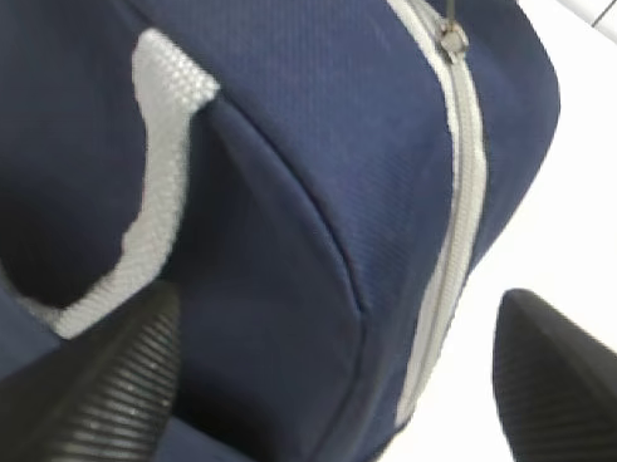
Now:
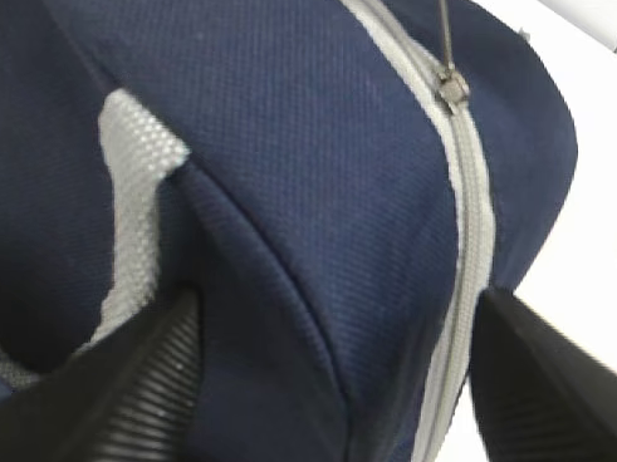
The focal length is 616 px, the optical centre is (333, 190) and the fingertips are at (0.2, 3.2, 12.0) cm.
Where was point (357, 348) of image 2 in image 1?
[370, 264]
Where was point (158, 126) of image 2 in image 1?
[190, 63]
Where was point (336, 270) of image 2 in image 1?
[352, 196]
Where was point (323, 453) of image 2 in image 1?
[336, 364]
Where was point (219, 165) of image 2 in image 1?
[247, 99]
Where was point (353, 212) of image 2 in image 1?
[366, 146]
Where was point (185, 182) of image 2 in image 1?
[215, 115]
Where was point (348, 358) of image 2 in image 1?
[363, 272]
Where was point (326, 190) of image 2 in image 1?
[342, 125]
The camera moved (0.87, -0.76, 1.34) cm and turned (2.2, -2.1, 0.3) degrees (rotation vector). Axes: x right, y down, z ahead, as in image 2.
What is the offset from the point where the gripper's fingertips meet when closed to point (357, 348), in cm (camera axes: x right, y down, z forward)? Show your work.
Same point in image 1: (370, 264)
Lens distortion: small
Without the rotation = (370, 264) rotated by (-2.2, 2.1, -0.3) degrees = (393, 288)
Parallax in y = 288 - 348 = -60 px
Pixels from centre = 288 - 190 = 98 px
Depth = (focal length * move down - pixels from centre * move ahead) / parallax = (616 * (-0.76) - 98 * 1.34) / (-60) = (-468.16 - 131.32) / (-60) = -599.48 / (-60) = 10.0 cm
Right of the camera = (x - centre x) * depth / focal length = (357 - 333) * 10.0 / 616 = 0.4 cm
Down from the camera = (y - centre y) * depth / focal length = (348 - 190) * 10.0 / 616 = 2.6 cm
From the fingertips = (right, down, depth) - fingertips = (0.4, 2.6, 10.0) - (0.2, 3.2, 12.0) = (0.2, -0.6, -2.0) cm
Between the fingers? maybe
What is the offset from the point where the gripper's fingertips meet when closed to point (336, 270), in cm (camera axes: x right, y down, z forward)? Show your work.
Same point in image 1: (352, 196)
Lens distortion: small
Without the rotation = (352, 196) rotated by (-2.2, 2.1, -0.3) degrees = (375, 220)
Parallax in y = 220 - 270 = -50 px
Pixels from centre = 220 - 190 = 30 px
Depth = (focal length * move down - pixels from centre * move ahead) / parallax = (616 * (-0.76) - 30 * 1.34) / (-50) = (-468.16 - 40.2) / (-50) = -508.36 / (-50) = 10.2 cm
Right of the camera = (x - centre x) * depth / focal length = (336 - 333) * 10.2 / 616 = 0.0 cm
Down from the camera = (y - centre y) * depth / focal length = (270 - 190) * 10.2 / 616 = 1.3 cm
From the fingertips = (right, down, depth) - fingertips = (0.0, 1.3, 10.2) - (0.2, 3.2, 12.0) = (-0.2, -1.9, -1.8) cm
Between the fingers? no
